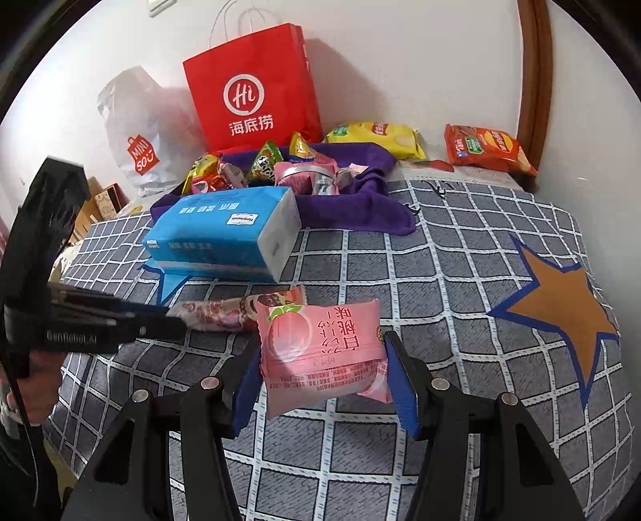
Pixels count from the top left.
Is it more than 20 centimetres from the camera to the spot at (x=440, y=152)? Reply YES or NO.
YES

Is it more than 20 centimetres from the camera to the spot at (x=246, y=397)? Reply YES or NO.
NO

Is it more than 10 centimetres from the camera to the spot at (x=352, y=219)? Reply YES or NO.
YES

